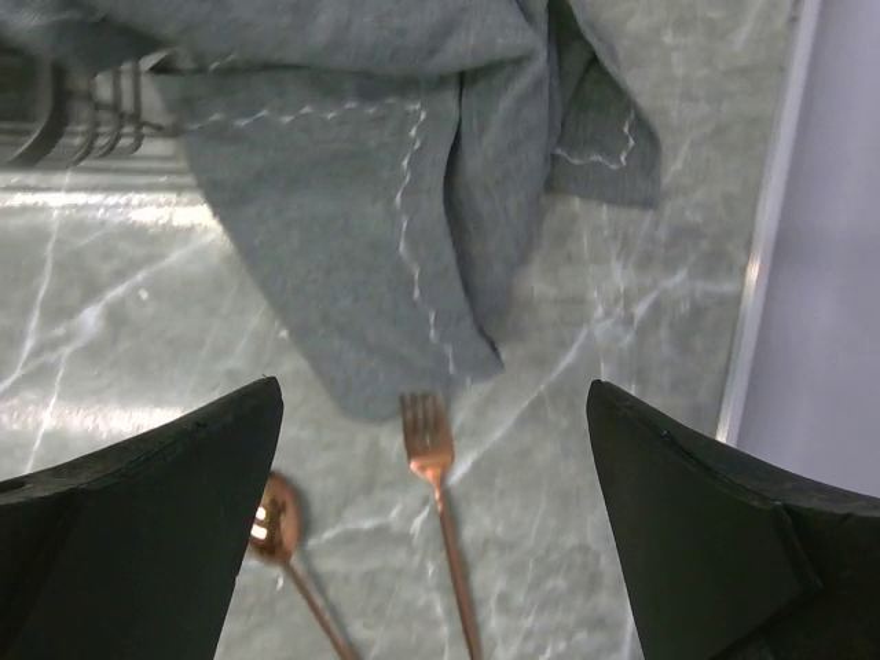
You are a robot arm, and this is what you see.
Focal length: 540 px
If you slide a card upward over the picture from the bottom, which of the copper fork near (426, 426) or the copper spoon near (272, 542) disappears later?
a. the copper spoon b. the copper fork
b.
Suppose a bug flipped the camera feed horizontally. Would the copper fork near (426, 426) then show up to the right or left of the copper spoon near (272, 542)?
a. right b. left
b.
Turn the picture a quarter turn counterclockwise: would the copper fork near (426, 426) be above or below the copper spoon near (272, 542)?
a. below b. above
b.
